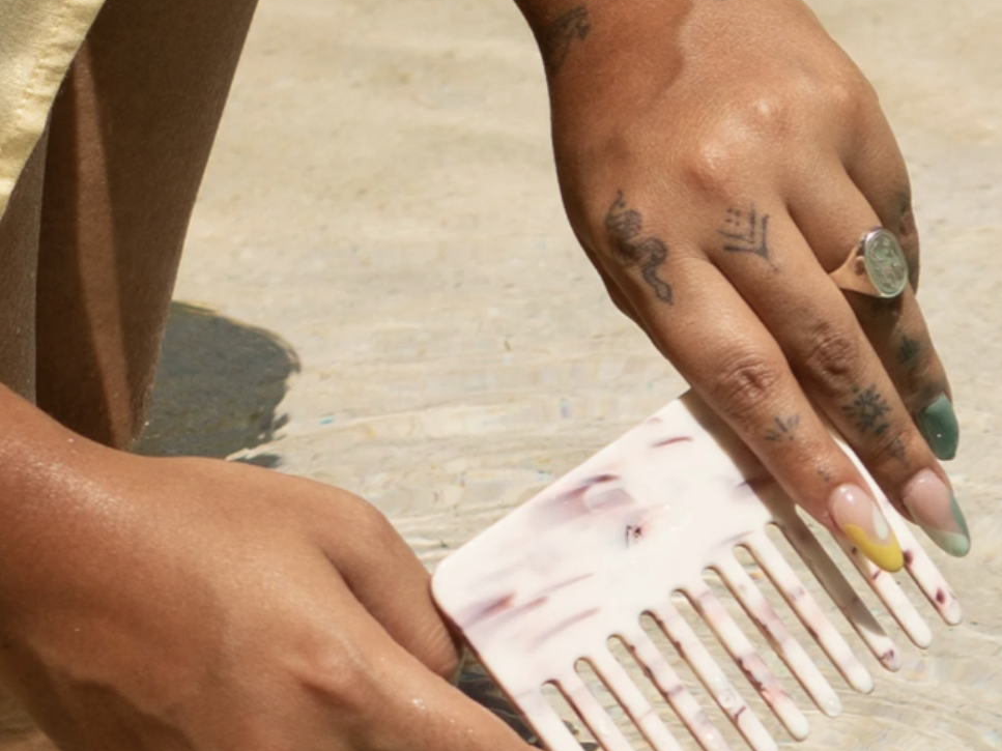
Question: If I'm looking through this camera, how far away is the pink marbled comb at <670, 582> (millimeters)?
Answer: about 927 mm

